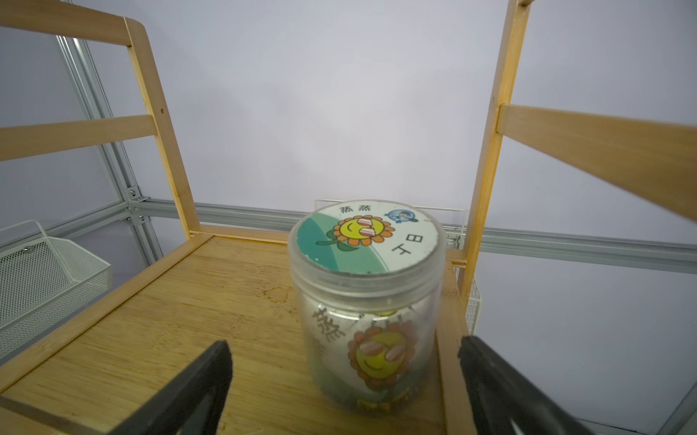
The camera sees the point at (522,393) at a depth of 66 mm.
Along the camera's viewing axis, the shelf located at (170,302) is 208 mm out.
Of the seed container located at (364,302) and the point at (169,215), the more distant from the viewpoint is the point at (169,215).
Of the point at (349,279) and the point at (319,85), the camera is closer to the point at (349,279).
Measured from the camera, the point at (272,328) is 183 mm away.
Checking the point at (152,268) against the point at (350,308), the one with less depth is the point at (350,308).
